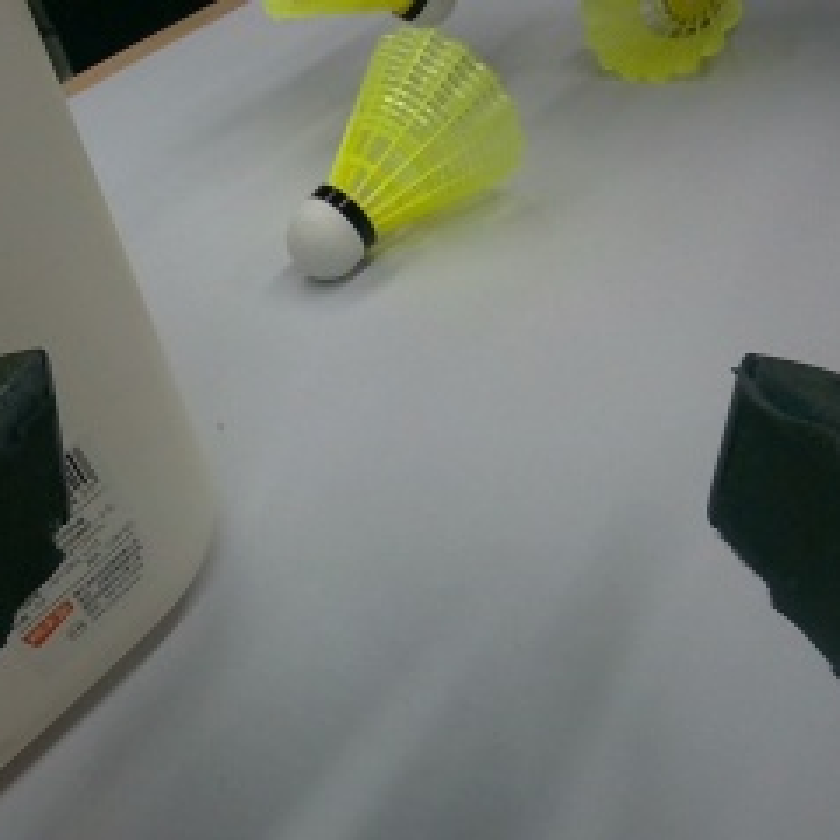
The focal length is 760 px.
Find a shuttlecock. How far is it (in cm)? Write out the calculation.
Location: (652, 36)
Edge pixels: (589, 40), (726, 40)
Size in pixels = 726 - 589 = 137 px
Actual size ~ 5.5 cm
Distance = focal length * actual size / size in pixels = 760 * 5.5 / 137 = 30.5 cm
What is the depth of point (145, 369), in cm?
14.2
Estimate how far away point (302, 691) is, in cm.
14.9
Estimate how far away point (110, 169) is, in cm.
36.5
